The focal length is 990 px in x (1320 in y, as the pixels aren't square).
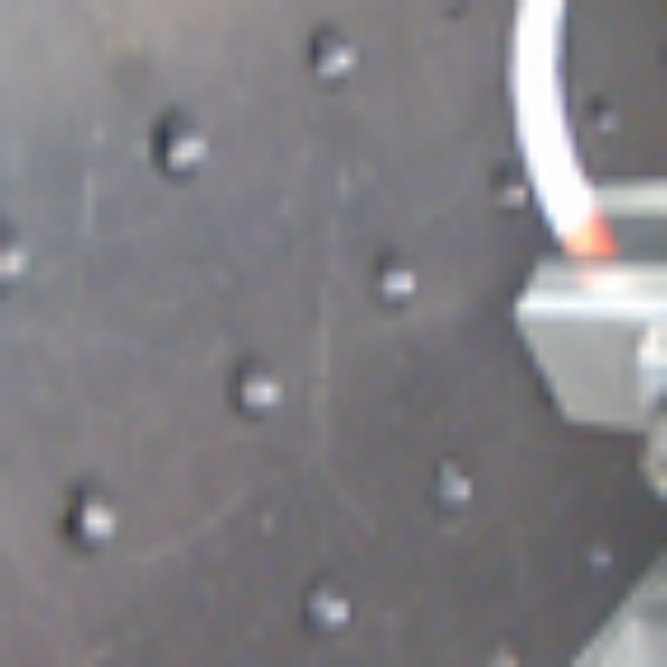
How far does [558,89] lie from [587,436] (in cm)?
4.1

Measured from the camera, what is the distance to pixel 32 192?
10.2 cm

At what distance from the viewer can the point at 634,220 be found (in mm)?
137

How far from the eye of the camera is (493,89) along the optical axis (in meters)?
0.140

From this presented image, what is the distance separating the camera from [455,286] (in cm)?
13.6

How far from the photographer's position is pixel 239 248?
0.116 meters

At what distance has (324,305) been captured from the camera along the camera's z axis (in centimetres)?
12.3

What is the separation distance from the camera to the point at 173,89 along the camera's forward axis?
11.1cm

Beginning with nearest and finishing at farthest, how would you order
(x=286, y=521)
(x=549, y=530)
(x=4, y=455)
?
(x=4, y=455)
(x=286, y=521)
(x=549, y=530)

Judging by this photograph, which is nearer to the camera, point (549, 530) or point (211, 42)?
point (211, 42)

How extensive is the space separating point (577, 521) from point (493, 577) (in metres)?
0.019

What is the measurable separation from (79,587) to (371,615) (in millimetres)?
41

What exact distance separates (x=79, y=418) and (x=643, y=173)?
0.100 meters

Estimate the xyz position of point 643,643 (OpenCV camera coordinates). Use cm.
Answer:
(5.2, 3.9, 15.6)

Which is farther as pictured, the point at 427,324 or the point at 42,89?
the point at 427,324

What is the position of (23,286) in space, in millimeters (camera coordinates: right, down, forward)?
(-33, -4, 101)

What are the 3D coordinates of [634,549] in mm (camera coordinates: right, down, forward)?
(50, 27, 159)

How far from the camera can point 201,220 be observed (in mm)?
113

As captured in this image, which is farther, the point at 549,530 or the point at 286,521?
the point at 549,530

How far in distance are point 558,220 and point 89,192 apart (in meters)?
0.069

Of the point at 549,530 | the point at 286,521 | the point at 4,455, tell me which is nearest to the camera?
the point at 4,455

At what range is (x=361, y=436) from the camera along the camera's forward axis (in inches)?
4.99
